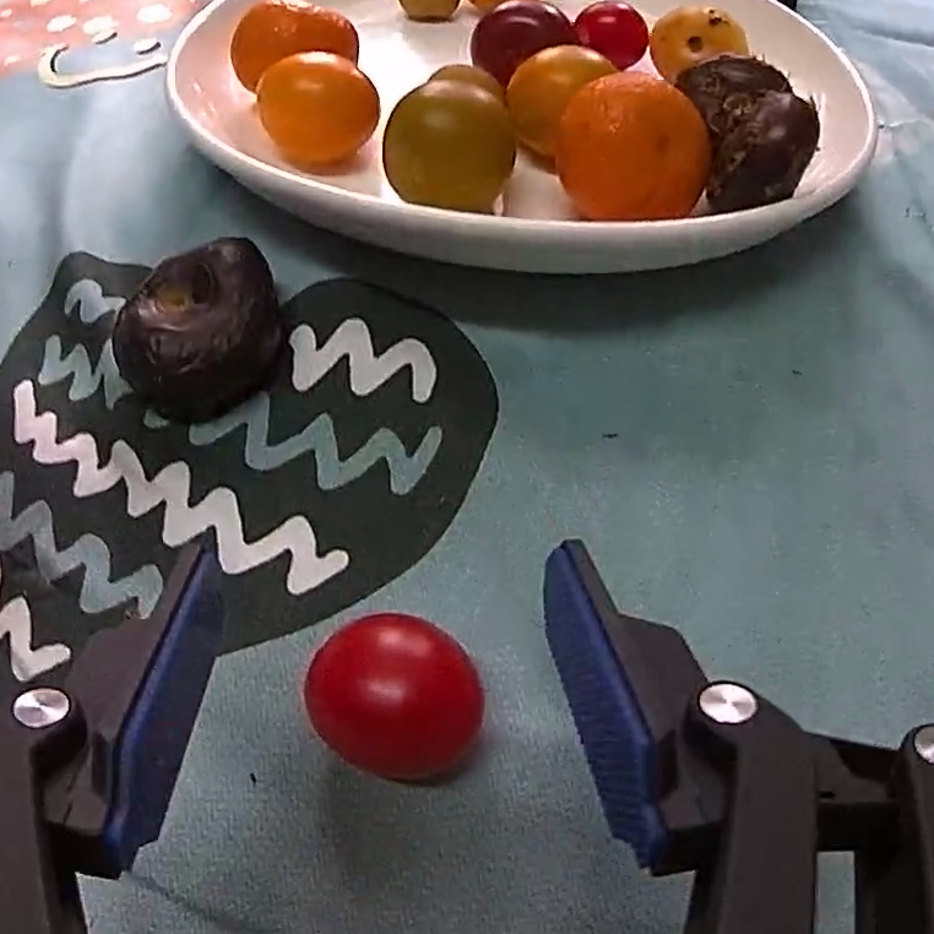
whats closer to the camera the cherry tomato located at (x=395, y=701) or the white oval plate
The cherry tomato
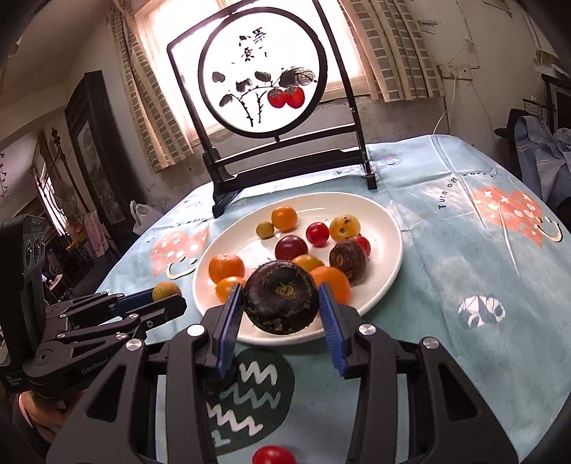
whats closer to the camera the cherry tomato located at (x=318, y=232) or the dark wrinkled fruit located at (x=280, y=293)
The dark wrinkled fruit
